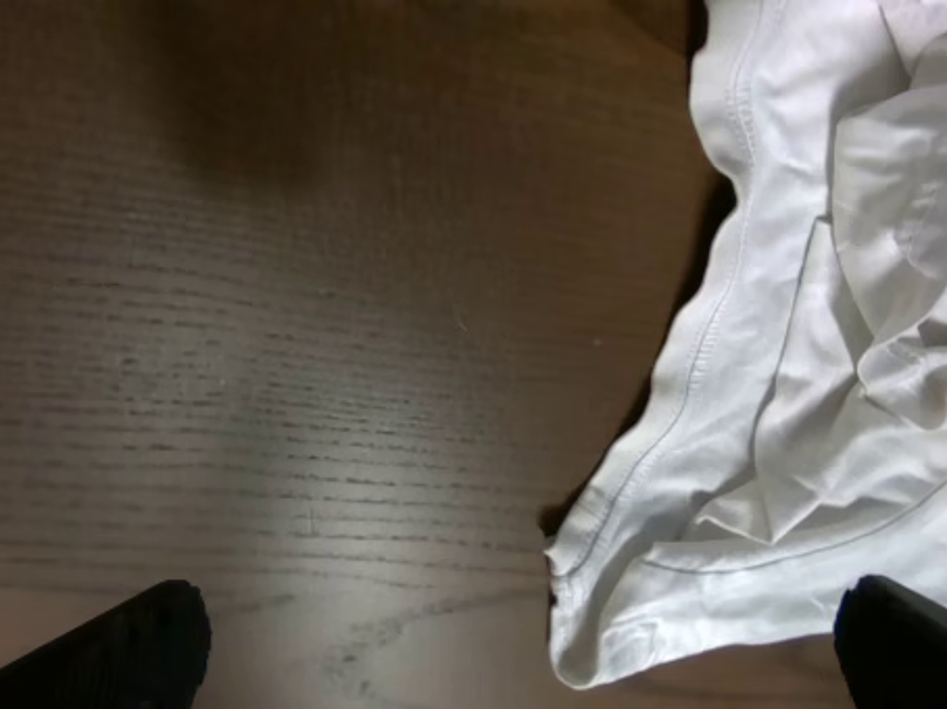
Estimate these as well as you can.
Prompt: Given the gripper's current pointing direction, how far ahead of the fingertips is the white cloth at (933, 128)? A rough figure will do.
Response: 13 cm

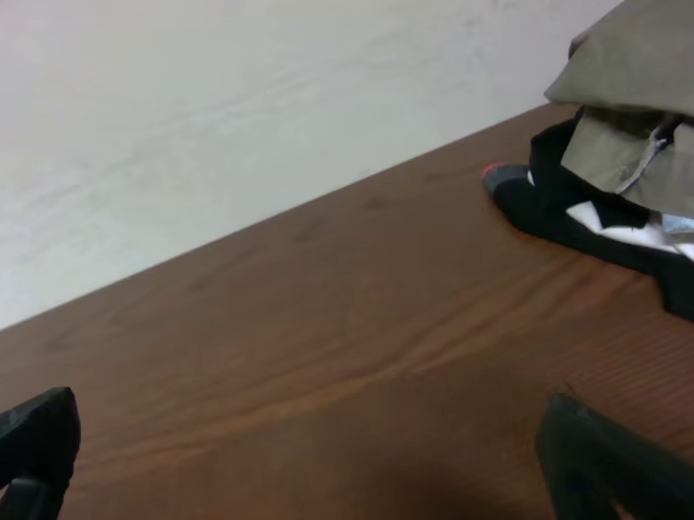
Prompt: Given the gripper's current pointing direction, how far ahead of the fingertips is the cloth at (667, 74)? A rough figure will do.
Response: 22 cm

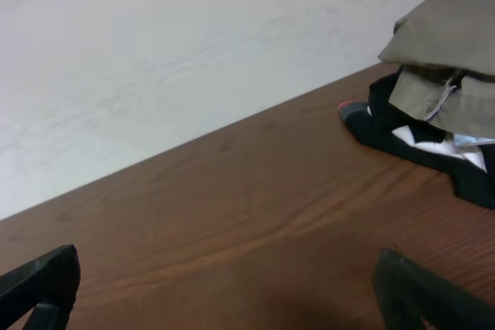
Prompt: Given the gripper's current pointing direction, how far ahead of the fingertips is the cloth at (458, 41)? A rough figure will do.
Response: 22 cm

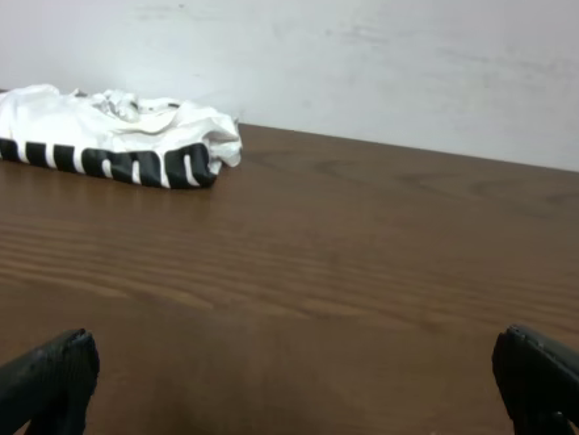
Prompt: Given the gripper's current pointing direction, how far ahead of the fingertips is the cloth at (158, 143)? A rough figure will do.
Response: 36 cm

